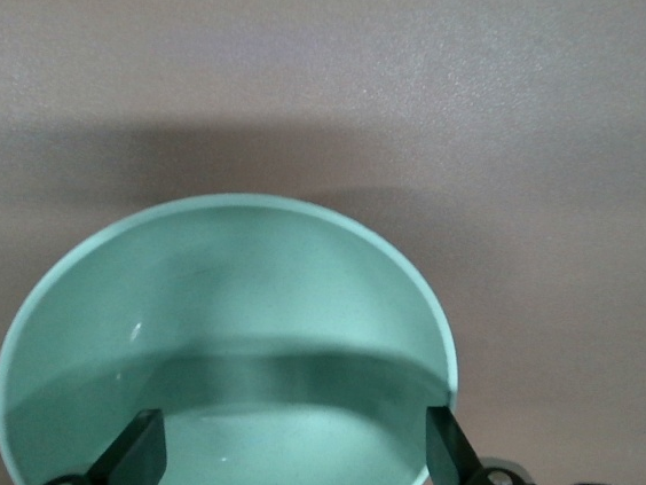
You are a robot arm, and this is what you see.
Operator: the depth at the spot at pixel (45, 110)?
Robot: About 15.7 cm
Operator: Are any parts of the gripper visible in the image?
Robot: Yes, two dark gripper fingers are visible.
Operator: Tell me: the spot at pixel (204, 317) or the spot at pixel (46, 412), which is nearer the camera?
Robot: The spot at pixel (46, 412)
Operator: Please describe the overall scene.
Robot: A pale green, round bowl rests on a plain greyish-brown surface and is cut off by the bottom edge of the image. Two black gripper fingers extend into view from below, one over the interior of the bowl and the other near its right rim. Soft shadows fall across the bowl and the surface behind it.
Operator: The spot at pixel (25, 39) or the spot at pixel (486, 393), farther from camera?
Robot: The spot at pixel (486, 393)
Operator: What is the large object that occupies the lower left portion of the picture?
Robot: A pale green bowl
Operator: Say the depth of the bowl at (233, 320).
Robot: About 17.5 cm
